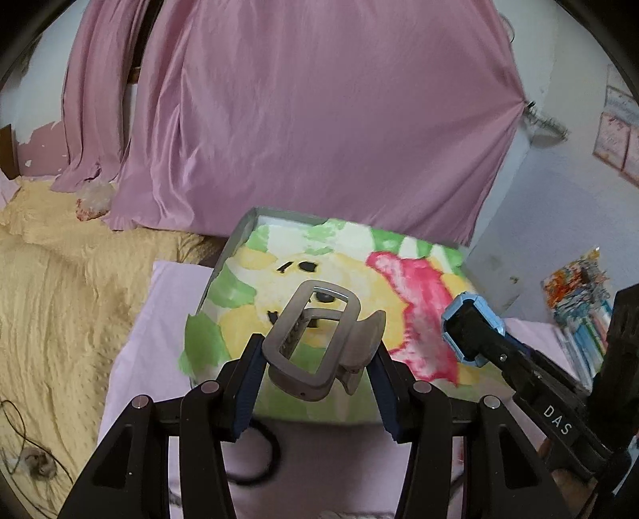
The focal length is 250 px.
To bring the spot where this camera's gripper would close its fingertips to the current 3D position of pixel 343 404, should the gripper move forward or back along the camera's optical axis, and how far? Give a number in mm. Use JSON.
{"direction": "forward", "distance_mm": 39}

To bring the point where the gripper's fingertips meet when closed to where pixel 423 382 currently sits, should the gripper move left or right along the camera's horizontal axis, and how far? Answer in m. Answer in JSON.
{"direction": "right", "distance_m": 0.039}

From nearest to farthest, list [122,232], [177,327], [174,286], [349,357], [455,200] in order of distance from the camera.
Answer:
[349,357], [177,327], [174,286], [122,232], [455,200]

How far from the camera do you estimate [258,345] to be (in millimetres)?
105

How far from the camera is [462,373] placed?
22.2 cm

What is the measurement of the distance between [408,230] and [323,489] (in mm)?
1033

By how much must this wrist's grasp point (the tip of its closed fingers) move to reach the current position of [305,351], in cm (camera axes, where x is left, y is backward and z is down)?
(0.8, -6.4, 2.5)

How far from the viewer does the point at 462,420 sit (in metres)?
0.06

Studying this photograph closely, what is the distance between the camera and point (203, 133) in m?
0.63

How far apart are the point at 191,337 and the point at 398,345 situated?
188mm

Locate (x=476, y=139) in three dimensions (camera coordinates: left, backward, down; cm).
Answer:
(-68.5, -75.7, -59.2)

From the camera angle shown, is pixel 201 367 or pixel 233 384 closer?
pixel 233 384

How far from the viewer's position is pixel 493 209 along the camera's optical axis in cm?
108.5

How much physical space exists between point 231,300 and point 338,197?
0.79 meters

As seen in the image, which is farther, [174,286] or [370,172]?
[370,172]

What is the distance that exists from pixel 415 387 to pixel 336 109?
0.88 metres

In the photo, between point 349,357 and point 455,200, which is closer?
point 349,357

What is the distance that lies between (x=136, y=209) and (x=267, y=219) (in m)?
0.55

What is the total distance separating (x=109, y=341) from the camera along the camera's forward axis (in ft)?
1.10

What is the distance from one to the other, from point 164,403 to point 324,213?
36.06 inches

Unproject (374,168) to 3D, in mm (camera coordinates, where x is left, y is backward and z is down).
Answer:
(-221, -847, -414)

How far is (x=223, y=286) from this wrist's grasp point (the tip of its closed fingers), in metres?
0.11

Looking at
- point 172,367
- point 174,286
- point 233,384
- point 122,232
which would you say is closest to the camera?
point 233,384

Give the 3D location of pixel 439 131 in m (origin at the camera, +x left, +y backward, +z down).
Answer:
(-0.489, -0.755, -0.580)

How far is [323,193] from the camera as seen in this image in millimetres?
881

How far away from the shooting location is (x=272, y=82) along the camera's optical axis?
1.981 ft

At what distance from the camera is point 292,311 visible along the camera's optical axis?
125 millimetres
